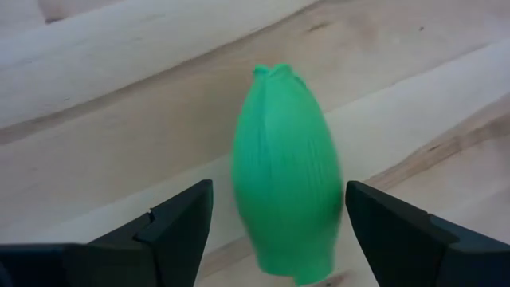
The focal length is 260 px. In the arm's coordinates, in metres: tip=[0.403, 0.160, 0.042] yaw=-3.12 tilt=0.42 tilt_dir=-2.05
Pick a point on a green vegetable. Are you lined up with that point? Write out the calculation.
Green vegetable: pixel (288, 208)
Where the gripper would land: (280, 190)
Gap right in the picture: about 0.004 m
Gap up in the picture: about -0.008 m
Picture right, in the arm's axes = (cos(yaw), sin(yaw)) = (cos(-3.12), sin(-3.12)) = (-1.000, -0.022)
Picture up, in the arm's axes = (-sin(yaw), cos(yaw)) = (0.022, -1.000)
Move = gap right * picture right + gap up * picture up = 0.004 * (-1.000, -0.022) + (-0.008) * (0.022, -1.000) = (-0.004, 0.008) m
Target = tip + move = (0.403, 0.160) + (-0.004, 0.008) = (0.399, 0.168) m
Length of the move = sqrt((-0.004)^2 + 0.008^2) = 0.009 m
Lined up (within 0.02 m)? 0.009 < 0.02, so yes
